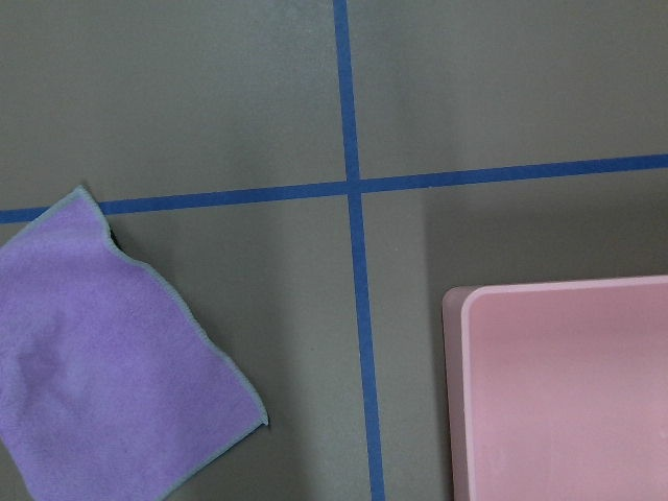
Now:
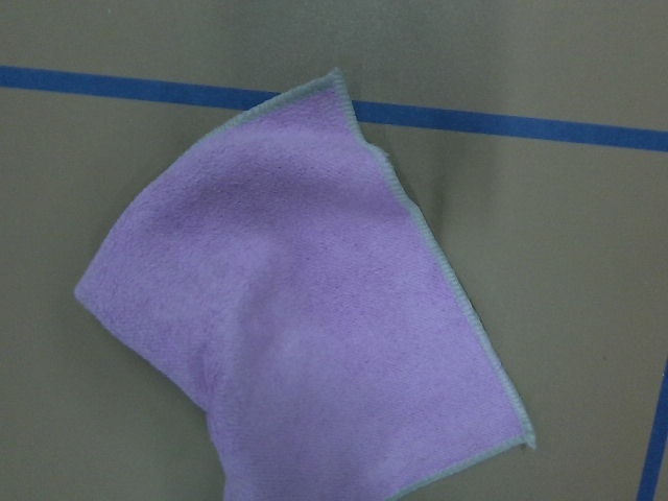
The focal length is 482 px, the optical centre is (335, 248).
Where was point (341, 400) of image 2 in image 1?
[122, 410]
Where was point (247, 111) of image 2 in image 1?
[32, 221]
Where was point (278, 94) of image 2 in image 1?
[50, 207]
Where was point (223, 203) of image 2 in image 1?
[18, 283]
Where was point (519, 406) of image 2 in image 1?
[255, 395]
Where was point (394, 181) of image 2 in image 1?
[116, 249]
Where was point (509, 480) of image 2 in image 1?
[265, 456]
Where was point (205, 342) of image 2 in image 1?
out of view
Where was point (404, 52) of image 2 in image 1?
[126, 166]
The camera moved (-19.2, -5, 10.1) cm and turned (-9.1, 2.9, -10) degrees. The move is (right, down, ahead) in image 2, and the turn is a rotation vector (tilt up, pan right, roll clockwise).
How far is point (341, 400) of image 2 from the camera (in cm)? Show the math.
Match in image 1: (122, 410)
Lens distortion: small
Corrected for the turn = (122, 410) rotated by (9.1, -2.9, 10) degrees = (82, 291)
Shift in x = 82 − 341 = -259 px
Pixels from centre = 82 − 335 = -253 px
Depth = (focal length × move right − pixels from centre × move ahead) ÷ shift = (482 × (-19.2) − (-253) × 10.1) ÷ (-259) = (-9254.4 − (-2555.3)) ÷ (-259) = -6699.1 ÷ (-259) = 25.9 cm
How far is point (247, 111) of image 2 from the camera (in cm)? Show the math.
Match in image 1: (32, 221)
Lens distortion: small
Corrected for the turn = (32, 221) rotated by (9.1, -2.9, 10) degrees = (3, 82)
Shift in x = 3 − 247 = -244 px
Pixels from centre = 3 − 335 = -332 px
Depth = (focal length × move right − pixels from centre × move ahead) ÷ shift = (482 × (-19.2) − (-332) × 10.1) ÷ (-244) = (-9254.4 − (-3353.2)) ÷ (-244) = -5901.2 ÷ (-244) = 24.2 cm
